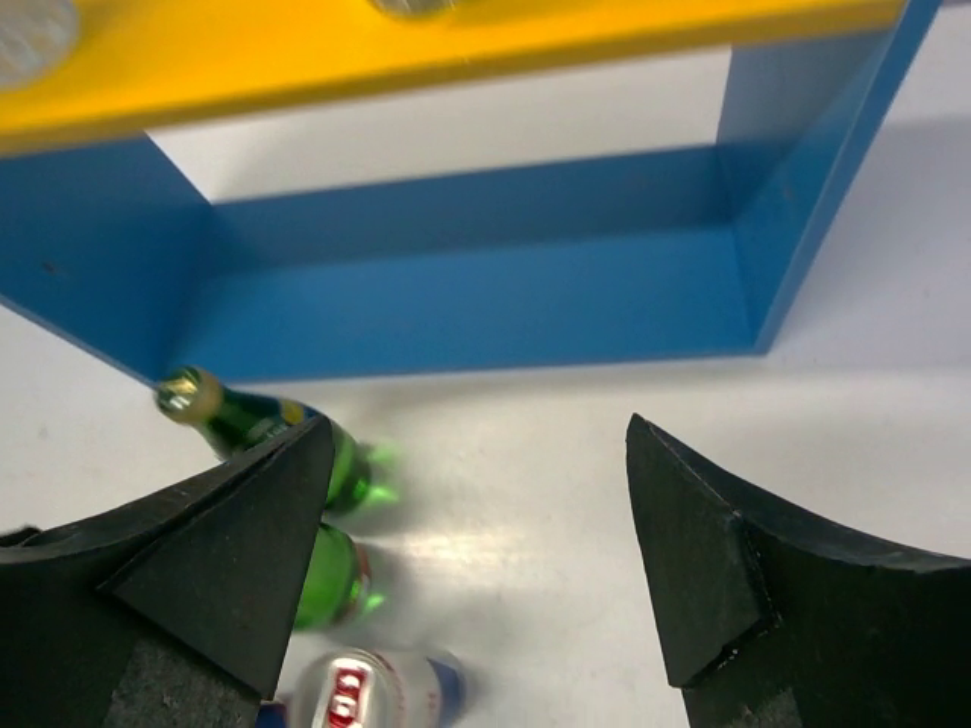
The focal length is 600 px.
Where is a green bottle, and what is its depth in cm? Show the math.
Pixel: (339, 572)
Edges: (326, 625), (349, 538)
Span in the image = sqrt((349 - 326)**2 + (625 - 538)**2) = 90 px
Actual span ~ 5.4 cm
Distance from the camera = focal length * actual span / span in the image = 600 * 5.4 / 90 = 36.0 cm
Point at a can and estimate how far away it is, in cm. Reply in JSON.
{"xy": [355, 689], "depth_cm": 26.4}
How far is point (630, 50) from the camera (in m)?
0.220
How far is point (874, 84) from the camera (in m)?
0.227
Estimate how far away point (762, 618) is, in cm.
7.1
